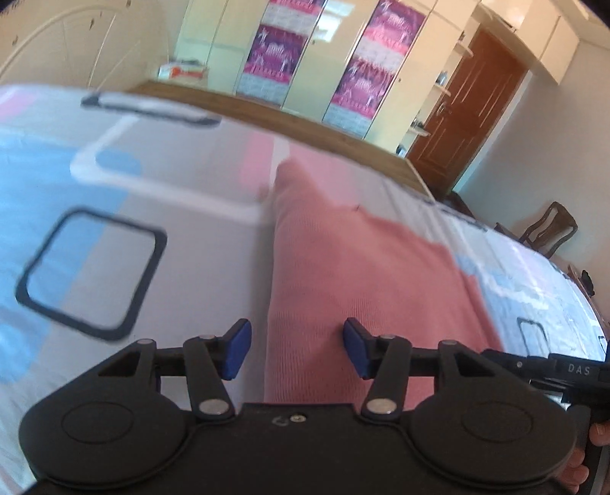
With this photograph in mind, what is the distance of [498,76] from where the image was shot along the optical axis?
2011 mm

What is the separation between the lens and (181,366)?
91 millimetres

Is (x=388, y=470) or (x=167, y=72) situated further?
(x=167, y=72)

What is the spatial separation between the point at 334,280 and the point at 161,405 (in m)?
0.129

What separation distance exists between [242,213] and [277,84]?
2.122 metres

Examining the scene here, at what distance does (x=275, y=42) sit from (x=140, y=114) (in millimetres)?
1958

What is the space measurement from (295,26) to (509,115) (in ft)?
8.392

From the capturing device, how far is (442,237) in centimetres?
35.7

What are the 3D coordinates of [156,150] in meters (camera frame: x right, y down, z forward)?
(-0.152, -0.114, 0.259)

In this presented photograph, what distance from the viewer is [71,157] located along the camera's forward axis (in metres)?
0.203

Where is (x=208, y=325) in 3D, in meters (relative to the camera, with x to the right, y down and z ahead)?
(-0.055, 0.041, 0.163)

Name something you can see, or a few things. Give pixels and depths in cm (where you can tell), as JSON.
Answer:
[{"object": "brown door", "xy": [469, 110], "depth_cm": 236.9}, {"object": "wooden chair", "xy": [549, 228]}, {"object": "bed sheet", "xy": [171, 297], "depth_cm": 16.5}, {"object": "pink knit garment", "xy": [354, 274]}, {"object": "wooden footboard", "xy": [305, 122], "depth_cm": 161.5}]

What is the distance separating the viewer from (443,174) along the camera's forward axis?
9.672 ft

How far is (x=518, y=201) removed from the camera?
7.079 feet

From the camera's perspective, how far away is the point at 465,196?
2.951m

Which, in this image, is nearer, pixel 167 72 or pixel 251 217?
pixel 251 217

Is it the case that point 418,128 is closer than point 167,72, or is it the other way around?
point 167,72

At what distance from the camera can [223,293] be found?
183 millimetres
